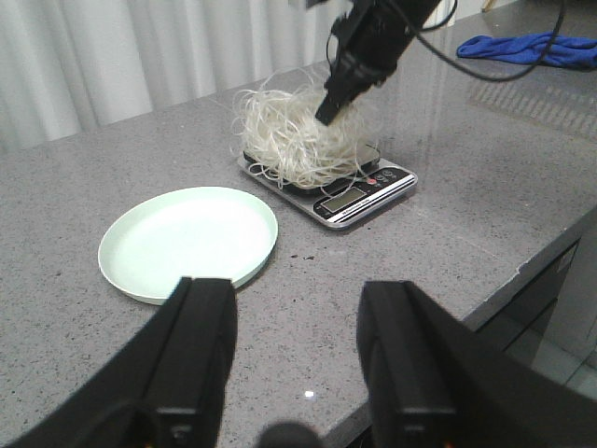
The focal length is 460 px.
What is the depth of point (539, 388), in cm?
7.0
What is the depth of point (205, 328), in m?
0.09
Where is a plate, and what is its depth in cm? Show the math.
Position in the image: (215, 232)
Opposite edges: (99, 262), (276, 223)
Span in pixels = sqrt((276 - 99)**2 + (262 - 223)**2) = 181 px
True span ~ 18.0 cm
Depth = focal length * true span / span in pixels = 460 * 18.0 / 181 = 45.7 cm
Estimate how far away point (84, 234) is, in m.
0.53
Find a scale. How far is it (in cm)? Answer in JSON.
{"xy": [347, 203], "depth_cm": 51.4}
